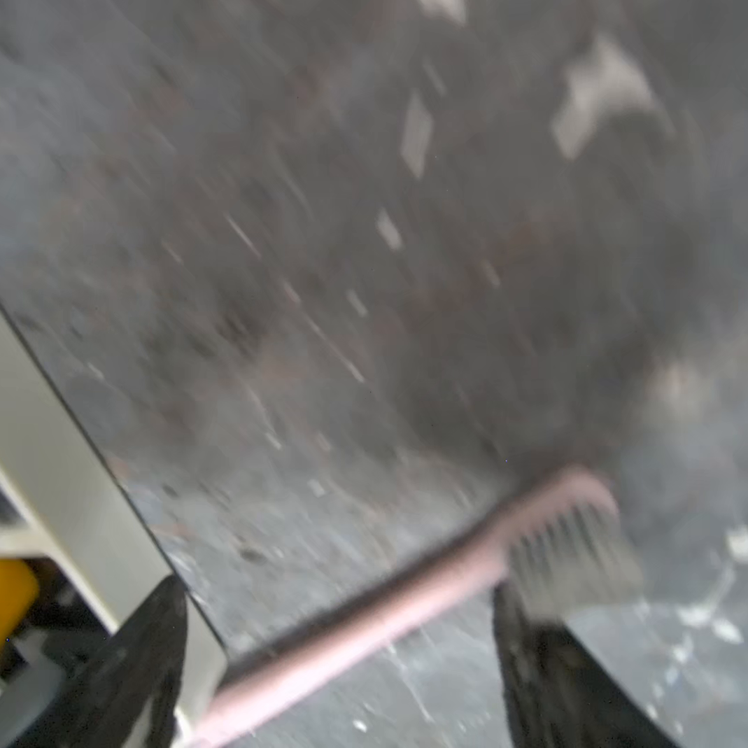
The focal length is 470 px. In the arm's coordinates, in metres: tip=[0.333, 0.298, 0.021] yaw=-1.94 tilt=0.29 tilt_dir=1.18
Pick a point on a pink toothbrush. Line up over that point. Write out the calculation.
Pink toothbrush: at (401, 607)
Where the gripper would land: (365, 553)
Offset right in the picture ≈ 0.009 m
Offset up in the picture ≈ -0.014 m
Picture right, in the arm's axes = (cos(yaw), sin(yaw)) = (cos(-1.94), sin(-1.94)) = (-0.361, -0.933)
Picture up, in the arm's axes = (-sin(yaw), cos(yaw)) = (0.933, -0.361)
Move = offset right * picture right + offset up * picture up = 0.009 * (-0.361, -0.933) + (-0.014) * (0.933, -0.361) = (-0.016, -0.003) m
New position = tip + move = (0.333, 0.298) + (-0.016, -0.003) = (0.317, 0.295) m
Length of the move = sqrt((-0.016)^2 + (-0.003)^2) = 0.016 m
Lined up to begin with (within 0.02 m)? 0.016 < 0.02, so yes
